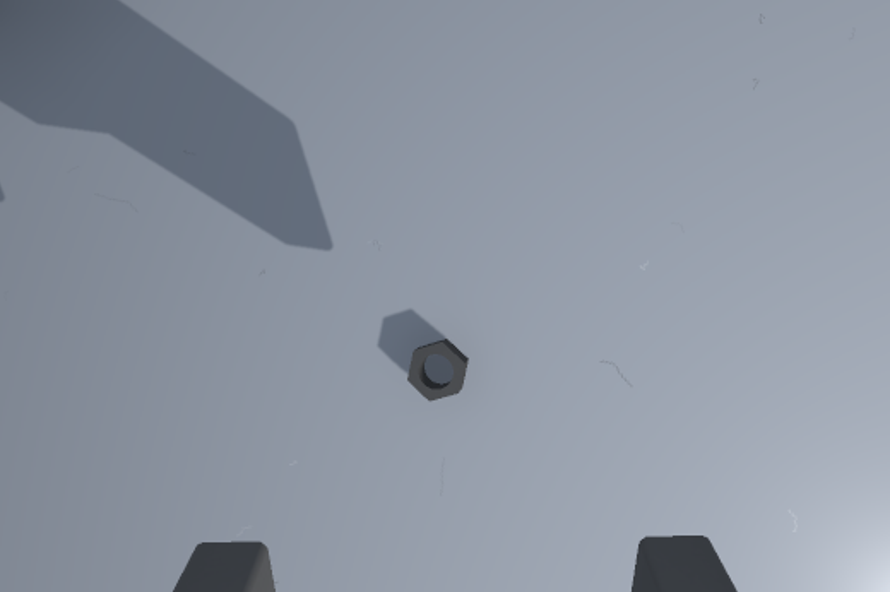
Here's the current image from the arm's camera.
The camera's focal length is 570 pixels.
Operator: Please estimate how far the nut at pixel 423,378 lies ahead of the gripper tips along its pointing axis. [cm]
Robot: Looks like 6.1 cm.
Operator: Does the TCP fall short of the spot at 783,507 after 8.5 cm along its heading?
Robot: No
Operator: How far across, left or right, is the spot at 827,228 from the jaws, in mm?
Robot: 84 mm right to line up with the spot at 827,228.
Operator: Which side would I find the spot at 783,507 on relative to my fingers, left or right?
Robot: Right, no doubt.
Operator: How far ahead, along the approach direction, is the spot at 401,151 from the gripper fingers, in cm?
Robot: Approx. 8.5 cm.
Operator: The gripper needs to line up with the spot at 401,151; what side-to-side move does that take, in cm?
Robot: That's 1.2 cm left.
